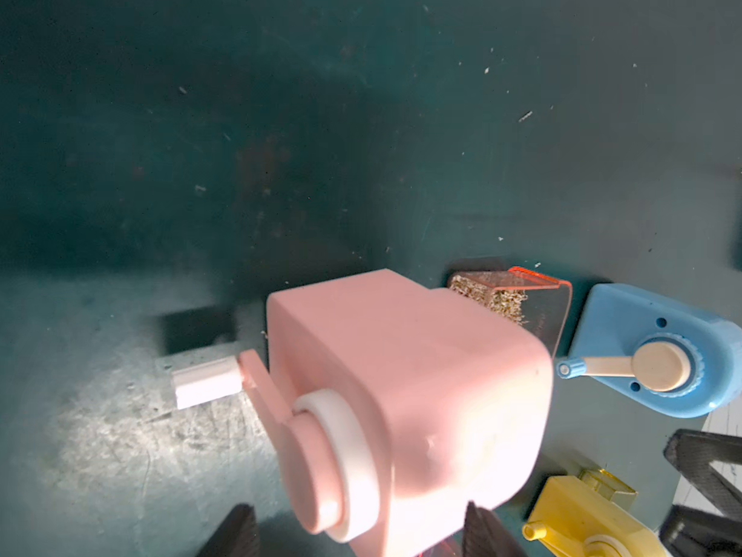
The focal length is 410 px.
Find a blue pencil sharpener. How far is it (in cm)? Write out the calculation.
Location: (663, 351)
Endpoints: (642, 403), (678, 302)
Apparent span = √((678 − 642)² + (403 − 302)²) = 107 px
Actual span ≈ 5.9 cm
Depth = focal length × actual span / apparent span = 410 × 5.9 / 107 = 22.6 cm
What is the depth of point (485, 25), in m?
0.155
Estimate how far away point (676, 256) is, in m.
0.330
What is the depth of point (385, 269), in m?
0.167
